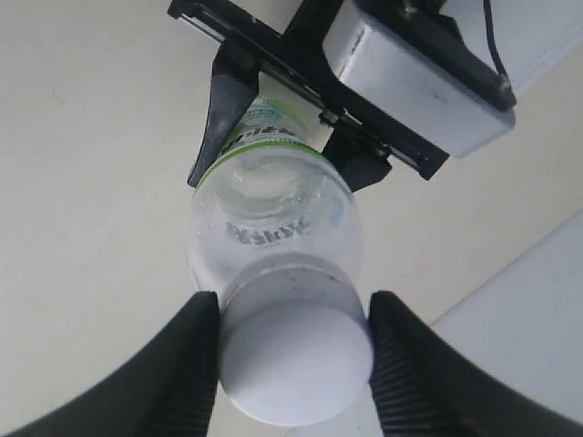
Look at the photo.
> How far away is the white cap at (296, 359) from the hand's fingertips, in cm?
My estimate: 2.2 cm.
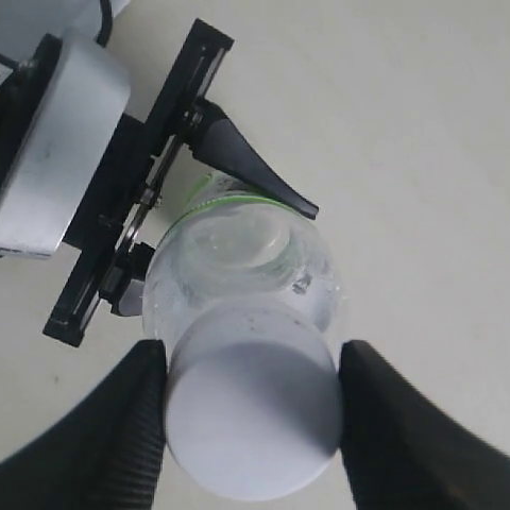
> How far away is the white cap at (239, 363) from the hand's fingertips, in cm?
My estimate: 2.1 cm.
